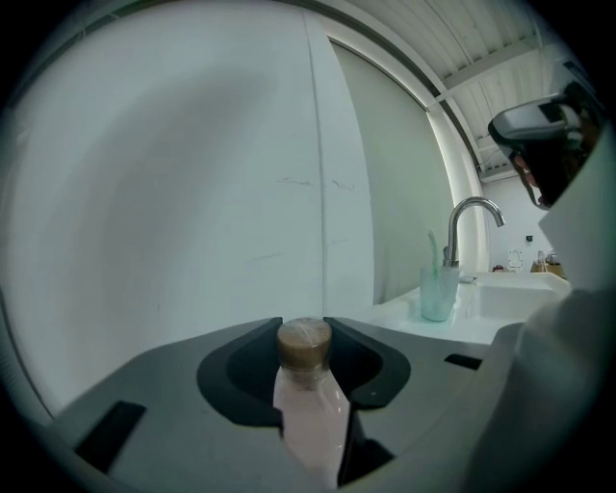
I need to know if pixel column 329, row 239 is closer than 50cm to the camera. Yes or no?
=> yes
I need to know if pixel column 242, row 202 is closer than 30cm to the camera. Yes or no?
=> yes
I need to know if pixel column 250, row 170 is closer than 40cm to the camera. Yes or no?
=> yes
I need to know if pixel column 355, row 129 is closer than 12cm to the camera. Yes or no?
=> no
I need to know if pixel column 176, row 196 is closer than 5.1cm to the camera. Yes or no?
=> no
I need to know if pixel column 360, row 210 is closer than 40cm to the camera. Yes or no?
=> yes
